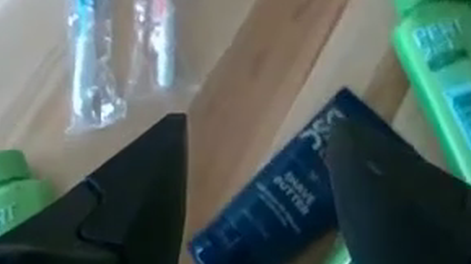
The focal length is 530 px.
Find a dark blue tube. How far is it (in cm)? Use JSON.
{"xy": [279, 214], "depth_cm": 20.8}
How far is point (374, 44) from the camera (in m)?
0.258
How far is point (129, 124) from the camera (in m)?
0.261
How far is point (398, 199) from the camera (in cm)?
7.3
